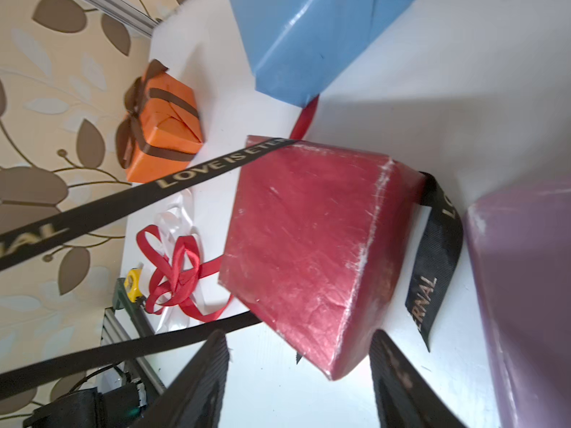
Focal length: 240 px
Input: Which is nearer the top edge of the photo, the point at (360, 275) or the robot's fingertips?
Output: The point at (360, 275) is closer to the top edge than the robot's fingertips.
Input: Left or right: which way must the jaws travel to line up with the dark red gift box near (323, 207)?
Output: It's right for the dark red gift box near (323, 207).
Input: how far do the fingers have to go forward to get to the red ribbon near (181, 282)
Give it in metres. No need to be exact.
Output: Roughly 0.26 m ahead of the tips.
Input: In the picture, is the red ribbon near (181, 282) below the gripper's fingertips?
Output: No.
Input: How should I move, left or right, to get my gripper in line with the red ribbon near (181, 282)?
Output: Left!
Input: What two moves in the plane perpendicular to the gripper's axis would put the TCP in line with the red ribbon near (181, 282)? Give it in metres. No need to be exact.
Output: The sideways and vertical offset from the gripper's axis to the red ribbon near (181, 282) is 0.20 m left and 0.21 m down.
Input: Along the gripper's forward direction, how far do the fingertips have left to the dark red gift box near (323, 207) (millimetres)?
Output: Around 80 mm forward.
